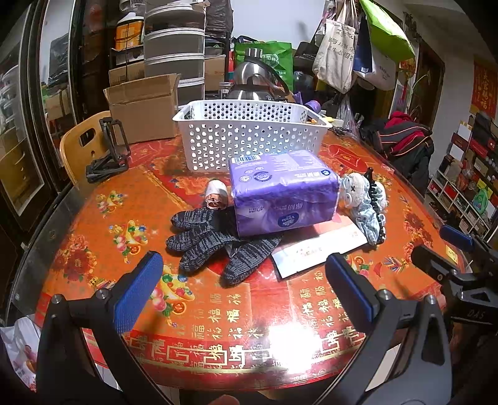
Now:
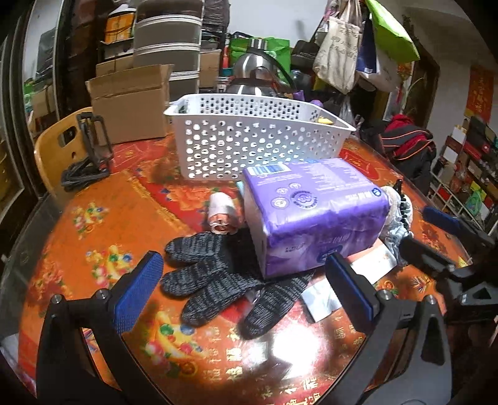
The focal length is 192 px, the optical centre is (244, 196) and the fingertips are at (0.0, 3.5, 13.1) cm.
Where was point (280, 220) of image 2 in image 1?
[243, 188]
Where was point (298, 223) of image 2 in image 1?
[255, 191]
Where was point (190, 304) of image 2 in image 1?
[185, 255]
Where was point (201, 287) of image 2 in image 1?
[195, 243]
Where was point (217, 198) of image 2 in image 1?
[213, 184]
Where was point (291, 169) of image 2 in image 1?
[261, 158]
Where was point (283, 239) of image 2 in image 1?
[245, 201]
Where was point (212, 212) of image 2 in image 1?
[208, 193]
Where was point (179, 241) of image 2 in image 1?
[182, 213]
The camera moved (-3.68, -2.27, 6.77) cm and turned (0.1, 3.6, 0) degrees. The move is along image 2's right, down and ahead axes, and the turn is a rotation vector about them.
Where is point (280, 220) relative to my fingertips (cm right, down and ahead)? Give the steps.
Match in image 1: (243, 188)
Lens distortion: small
With the camera's turn undone = (243, 188) rotated by (-0.1, -3.6, 0) degrees = (231, 188)
Parallax in x = 231 - 280 = -49 px
Pixels from centre = 231 - 244 = -13 px
Depth = (focal length * move right - pixels from centre * move ahead) / parallax = (192 * (-3.68) - (-13) * 6.77) / (-49) = (-706.56 - (-88.01)) / (-49) = -618.55 / (-49) = 12.6 cm
Right of the camera = (x - centre x) * depth / focal length = (280 - 244) * 12.6 / 192 = 2.4 cm
Down from the camera = (y - centre y) * depth / focal length = (220 - 196) * 12.6 / 192 = 1.6 cm
Offset = (right, down, depth) - fingertips = (2.4, 1.6, 12.6) - (0.0, 3.5, 13.1) = (2.4, -1.9, -0.5) cm
Between the fingers? no
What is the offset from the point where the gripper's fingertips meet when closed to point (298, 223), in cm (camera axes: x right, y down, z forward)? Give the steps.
Match in image 1: (255, 191)
Lens distortion: small
With the camera's turn undone = (255, 191) rotated by (-0.1, -3.6, 0) degrees = (243, 191)
Parallax in x = 243 - 298 = -55 px
Pixels from centre = 243 - 244 = -1 px
Depth = (focal length * move right - pixels from centre * move ahead) / parallax = (192 * (-3.68) - (-1) * 6.77) / (-55) = (-706.56 - (-6.77)) / (-55) = -699.79 / (-55) = 12.7 cm
Right of the camera: about 3.7 cm
Down from the camera: about 1.9 cm
Offset = (right, down, depth) - fingertips = (3.7, 1.9, 12.7) - (0.0, 3.5, 13.1) = (3.7, -1.6, -0.4) cm
Between the fingers? maybe
